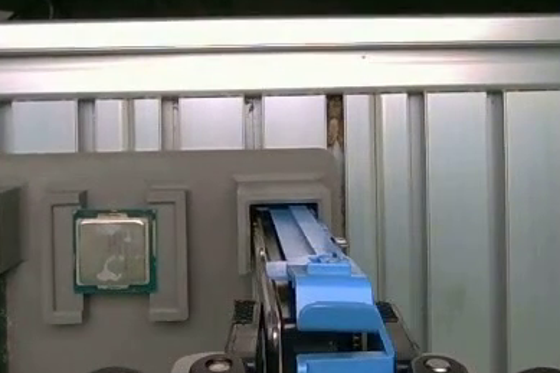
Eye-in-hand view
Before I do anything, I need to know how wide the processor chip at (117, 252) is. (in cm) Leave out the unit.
4
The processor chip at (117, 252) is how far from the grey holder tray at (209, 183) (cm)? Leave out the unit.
5
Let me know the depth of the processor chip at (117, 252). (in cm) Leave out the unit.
25
